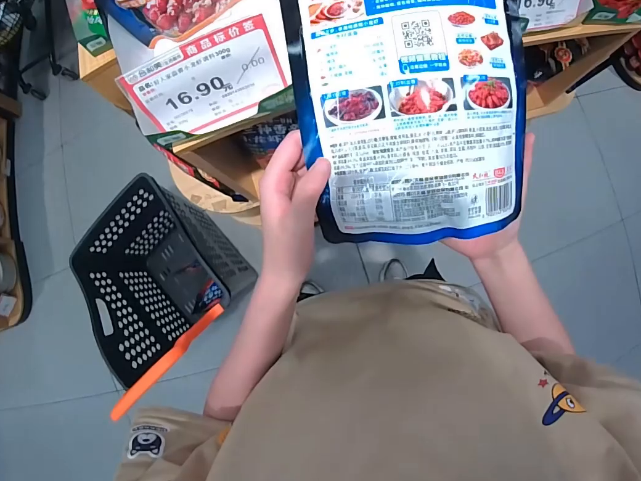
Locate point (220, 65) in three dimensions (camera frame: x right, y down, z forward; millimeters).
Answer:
(-93, -161, 314)

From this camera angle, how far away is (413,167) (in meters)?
0.24

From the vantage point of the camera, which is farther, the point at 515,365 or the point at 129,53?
the point at 129,53

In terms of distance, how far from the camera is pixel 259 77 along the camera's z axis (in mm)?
345

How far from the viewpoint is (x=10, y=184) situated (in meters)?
1.66

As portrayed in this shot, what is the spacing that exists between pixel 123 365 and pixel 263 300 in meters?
0.80

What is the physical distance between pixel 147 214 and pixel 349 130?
3.546 feet

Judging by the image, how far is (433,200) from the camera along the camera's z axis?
24.9 cm

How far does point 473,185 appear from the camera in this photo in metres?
0.25

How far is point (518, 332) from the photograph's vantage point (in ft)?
1.13

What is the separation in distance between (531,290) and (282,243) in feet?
0.81

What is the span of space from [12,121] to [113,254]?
5.015 feet

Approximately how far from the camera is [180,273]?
1.45 m

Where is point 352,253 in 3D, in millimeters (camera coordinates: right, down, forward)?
(125, 49, 1496)

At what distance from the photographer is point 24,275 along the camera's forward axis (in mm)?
1574

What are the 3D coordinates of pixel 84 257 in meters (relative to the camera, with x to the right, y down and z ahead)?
(-0.739, 0.053, 1.016)

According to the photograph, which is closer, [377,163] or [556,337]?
[377,163]

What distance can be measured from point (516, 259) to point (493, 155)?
0.412 feet

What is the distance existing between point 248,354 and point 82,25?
507 mm

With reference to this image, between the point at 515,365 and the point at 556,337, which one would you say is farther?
the point at 556,337

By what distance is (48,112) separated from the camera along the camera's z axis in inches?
65.68
